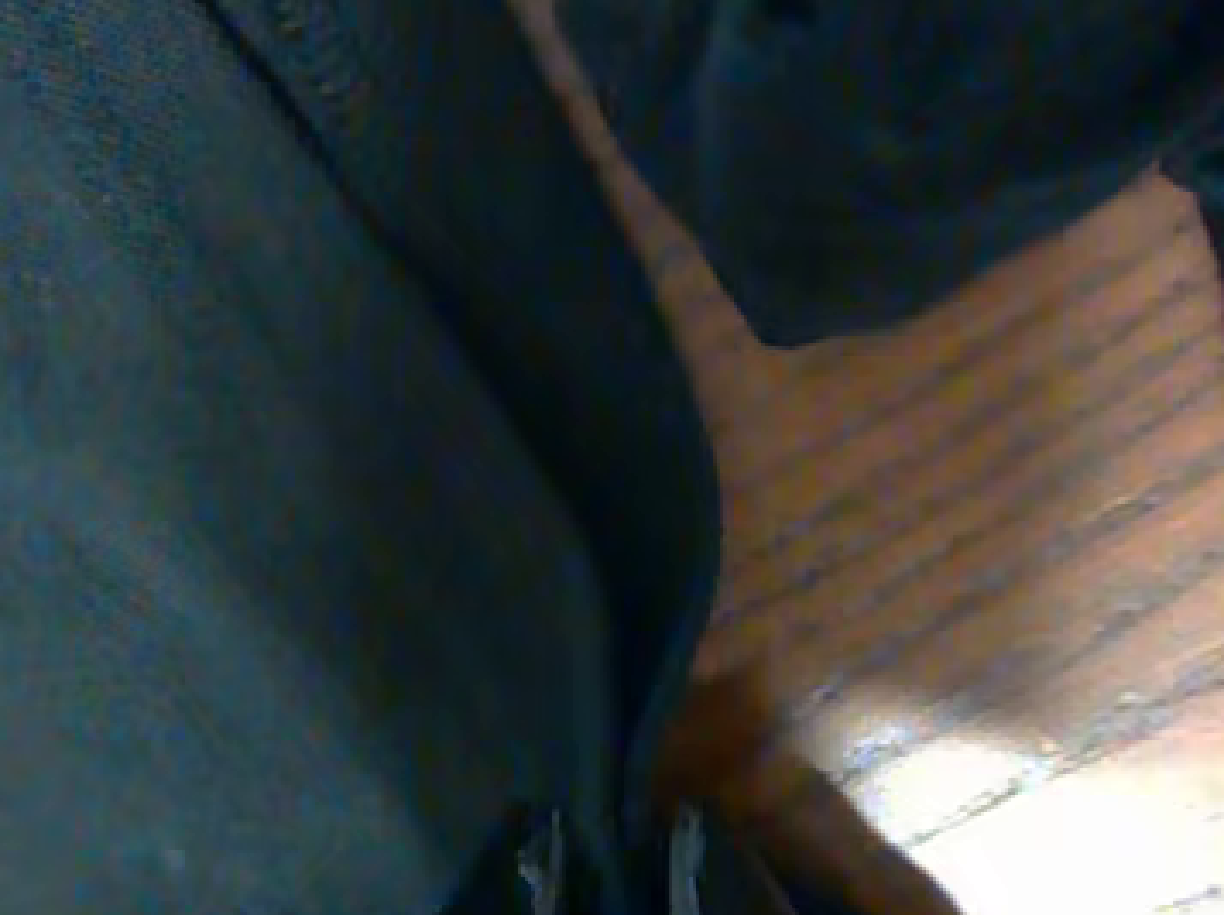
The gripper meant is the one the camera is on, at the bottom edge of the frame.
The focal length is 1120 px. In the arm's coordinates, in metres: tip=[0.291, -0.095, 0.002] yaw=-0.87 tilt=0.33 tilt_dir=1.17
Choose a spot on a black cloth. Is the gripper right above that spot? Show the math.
Black cloth: pixel (924, 46)
Going straight down, the gripper lands at: (630, 825)
Offset right in the picture ≈ 0.021 m
Offset up in the picture ≈ 0.062 m
Picture right, in the arm's axes = (cos(yaw), sin(yaw)) = (cos(-0.87), sin(-0.87)) = (0.645, -0.764)
Picture up, in the arm's axes = (-sin(yaw), cos(yaw)) = (0.764, 0.645)
Move = offset right × picture right + offset up × picture up = 0.021 × (0.645, -0.764) + 0.062 × (0.764, 0.645) = (0.061, 0.024) m
New position = tip + move = (0.291, -0.095) + (0.061, 0.024) = (0.352, -0.071) m
Length of the move = √(0.061² + 0.024²) = 0.066 m
Lined up (within 0.02 m)? 0.066 ≥ 0.02, so no
